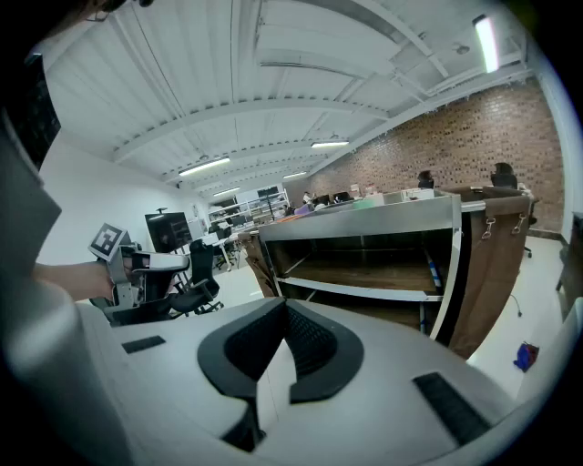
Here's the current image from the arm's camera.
- Where in the image do you see the cart, and how far from the camera (in m)?
- (383, 238), 0.68 m
